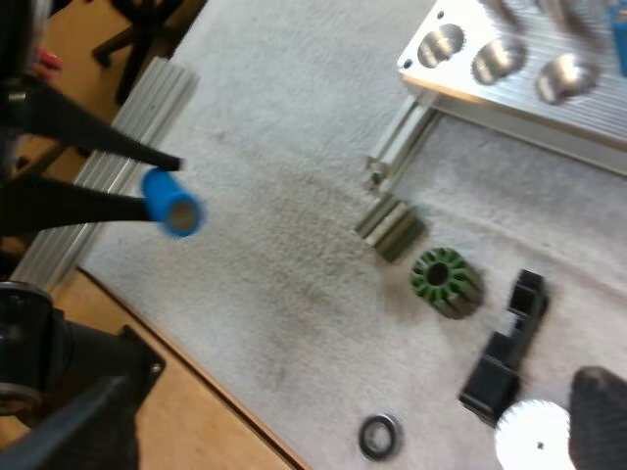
Input: Not the pixel distance, the real one: how far is point 327,244 from point 243,254? Reply in plain English.
Output: A straight line from point 327,244 to point 243,254 would be 91 mm long.
Input: What's farther from the viewpoint: point 311,146 or point 475,168? Reply in plain English.
Output: Comparing point 311,146 with point 475,168, the object at greater depth is point 311,146.
Input: Measure the straight-line distance from point 475,168 to point 211,139. Reply in plain English.
Output: The distance separating point 475,168 and point 211,139 is roughly 301 mm.
Input: What's the camera's distance to point 514,354? Reply in plain English.
Output: Measured from the camera, point 514,354 is 360 mm away.
Input: So how far away from us is point 243,254 in this picture? Reply in plain English.
Output: Point 243,254 appears at a camera distance of 551 mm.
Input: Point 535,326 — depth? Reply in plain English.
Output: In this image, the depth of point 535,326 is roughly 378 mm.
